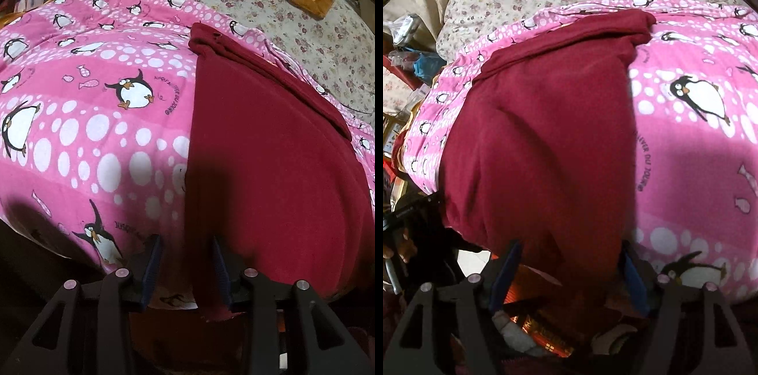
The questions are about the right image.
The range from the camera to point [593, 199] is 5 inches.
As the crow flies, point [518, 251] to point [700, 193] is 5 inches.
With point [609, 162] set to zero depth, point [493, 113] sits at 3 inches.
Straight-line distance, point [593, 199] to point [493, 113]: 7 inches.
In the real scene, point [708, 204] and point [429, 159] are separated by 20 inches, point to point.
